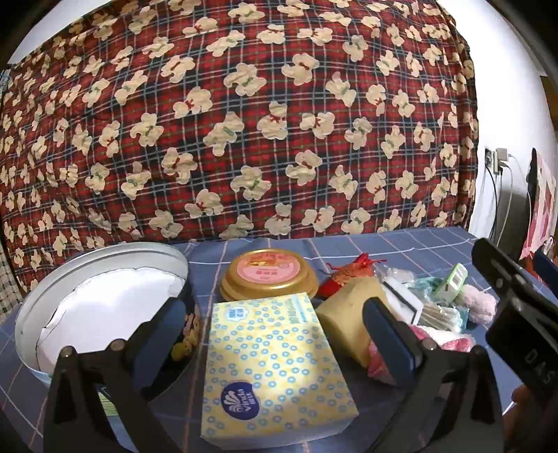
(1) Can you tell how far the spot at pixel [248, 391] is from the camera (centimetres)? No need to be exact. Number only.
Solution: 10
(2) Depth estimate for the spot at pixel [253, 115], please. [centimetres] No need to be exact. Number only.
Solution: 35
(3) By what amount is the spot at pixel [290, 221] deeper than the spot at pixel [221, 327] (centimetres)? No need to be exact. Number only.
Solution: 30
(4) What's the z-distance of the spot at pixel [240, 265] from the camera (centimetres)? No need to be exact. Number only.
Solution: 26
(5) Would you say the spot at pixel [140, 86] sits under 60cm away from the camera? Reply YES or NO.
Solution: YES
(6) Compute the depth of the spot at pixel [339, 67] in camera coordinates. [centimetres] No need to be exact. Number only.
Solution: 32
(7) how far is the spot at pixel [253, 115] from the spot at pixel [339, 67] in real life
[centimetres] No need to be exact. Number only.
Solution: 22
